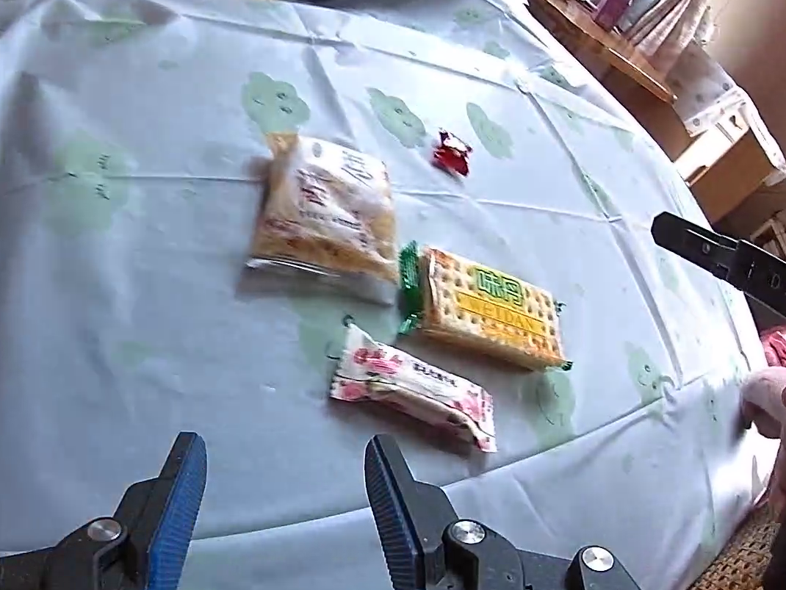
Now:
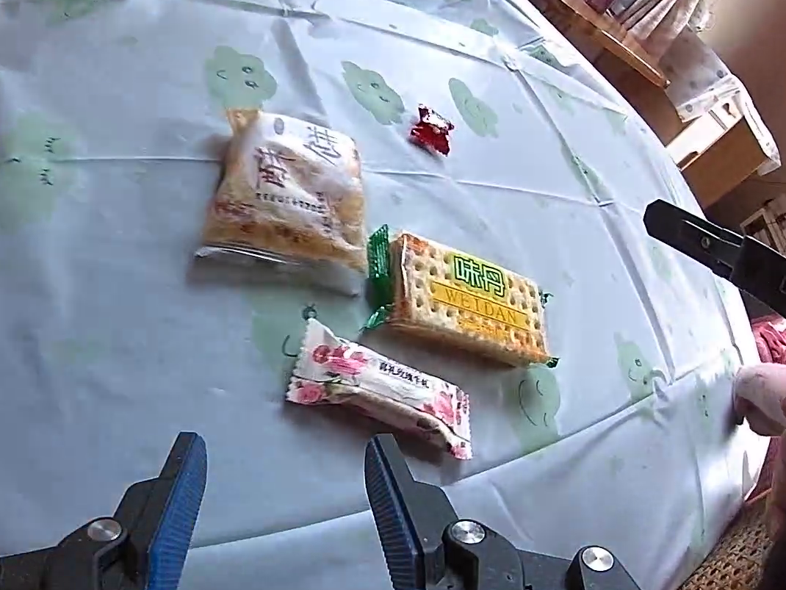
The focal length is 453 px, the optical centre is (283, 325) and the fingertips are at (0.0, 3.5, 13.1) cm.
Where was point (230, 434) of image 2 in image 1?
[276, 428]
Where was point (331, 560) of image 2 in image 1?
[352, 550]
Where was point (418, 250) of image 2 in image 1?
[444, 264]
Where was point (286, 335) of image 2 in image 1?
[329, 339]
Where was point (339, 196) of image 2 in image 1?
[373, 214]
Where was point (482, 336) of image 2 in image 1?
[503, 341]
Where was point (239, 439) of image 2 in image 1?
[284, 433]
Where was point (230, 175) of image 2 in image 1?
[274, 195]
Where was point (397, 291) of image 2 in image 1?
[426, 300]
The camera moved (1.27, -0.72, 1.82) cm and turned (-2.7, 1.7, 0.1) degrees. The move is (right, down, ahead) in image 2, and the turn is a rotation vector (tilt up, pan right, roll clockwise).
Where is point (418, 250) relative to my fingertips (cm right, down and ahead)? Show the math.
Match in image 1: (444, 264)
Lens distortion: too large to triangulate
Depth by eye ~ 20.1 cm
Right of the camera ~ 6.2 cm
Down from the camera ~ -3.4 cm
From the fingertips = (right, down, depth) - fingertips = (6.2, -3.4, 20.1) - (0.0, 3.5, 13.1) = (6.2, -6.9, 7.0) cm
Is that point where the fingertips would close? no
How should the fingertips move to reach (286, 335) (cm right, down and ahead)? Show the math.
Match in image 1: (329, 339)
Lens distortion: small
With the camera's turn undone = (329, 339) rotated by (2.7, -1.7, -0.1) degrees = (315, 318)
Parallax in x = 315 - 286 = 29 px
Pixels from centre = 315 - 283 = 32 px
Depth = (focal length * move right - pixels from centre * move ahead) / parallax = (453 * 1.27 - 32 * 1.82) / 29 = (575.31 - 58.24) / 29 = 517.07 / 29 = 17.8 cm
Right of the camera = (x - centre x) * depth / focal length = (286 - 283) * 17.8 / 453 = 0.1 cm
Down from the camera = (y - centre y) * depth / focal length = (335 - 325) * 17.8 / 453 = 0.4 cm
From the fingertips = (right, down, depth) - fingertips = (0.1, 0.4, 17.8) - (0.0, 3.5, 13.1) = (0.1, -3.1, 4.7) cm
Is that point where the fingertips would close? no
